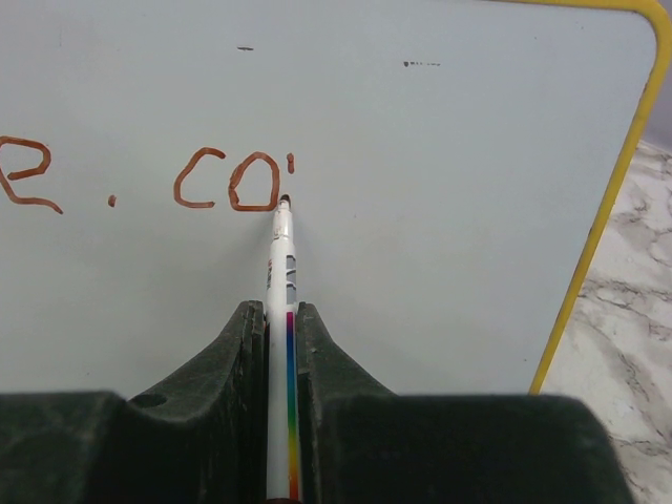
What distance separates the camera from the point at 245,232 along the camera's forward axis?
19.3 centimetres

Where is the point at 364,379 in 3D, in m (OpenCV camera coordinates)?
(0.005, 0.024, 0.088)

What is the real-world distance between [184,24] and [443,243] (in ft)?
0.451

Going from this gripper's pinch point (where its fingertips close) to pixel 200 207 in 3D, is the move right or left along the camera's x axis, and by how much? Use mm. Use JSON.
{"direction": "left", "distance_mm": 39}

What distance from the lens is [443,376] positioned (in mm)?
249

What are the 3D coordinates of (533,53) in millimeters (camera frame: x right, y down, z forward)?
(74, -75, 177)

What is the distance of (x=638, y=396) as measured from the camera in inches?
15.48

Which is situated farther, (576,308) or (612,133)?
(576,308)

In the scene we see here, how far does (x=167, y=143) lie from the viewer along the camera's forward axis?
17.2cm

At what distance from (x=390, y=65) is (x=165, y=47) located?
82 mm

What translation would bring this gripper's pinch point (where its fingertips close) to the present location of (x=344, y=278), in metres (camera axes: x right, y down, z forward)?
(0.021, -0.008, 0.063)

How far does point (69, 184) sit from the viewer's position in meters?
0.173

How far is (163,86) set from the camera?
16.2 cm

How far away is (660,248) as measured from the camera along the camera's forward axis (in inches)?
18.64

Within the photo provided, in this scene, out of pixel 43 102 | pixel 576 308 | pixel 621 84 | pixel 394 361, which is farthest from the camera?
pixel 576 308

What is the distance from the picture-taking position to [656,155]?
536mm

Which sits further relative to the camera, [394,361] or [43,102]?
[394,361]

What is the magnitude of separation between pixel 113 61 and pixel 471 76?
0.132 meters

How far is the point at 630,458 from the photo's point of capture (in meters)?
0.367

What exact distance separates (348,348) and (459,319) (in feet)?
0.187

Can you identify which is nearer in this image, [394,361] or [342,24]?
[342,24]

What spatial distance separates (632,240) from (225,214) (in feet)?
1.441

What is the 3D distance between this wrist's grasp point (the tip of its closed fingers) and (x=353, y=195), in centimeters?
6.7

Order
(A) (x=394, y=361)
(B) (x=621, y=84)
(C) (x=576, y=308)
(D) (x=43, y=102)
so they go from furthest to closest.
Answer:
(C) (x=576, y=308)
(A) (x=394, y=361)
(B) (x=621, y=84)
(D) (x=43, y=102)

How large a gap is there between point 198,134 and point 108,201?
4.7cm

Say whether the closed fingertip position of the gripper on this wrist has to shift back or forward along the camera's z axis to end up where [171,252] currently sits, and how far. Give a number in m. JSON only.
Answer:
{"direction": "forward", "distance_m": 0.045}

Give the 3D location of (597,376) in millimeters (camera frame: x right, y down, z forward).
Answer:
(217, 104, 394)
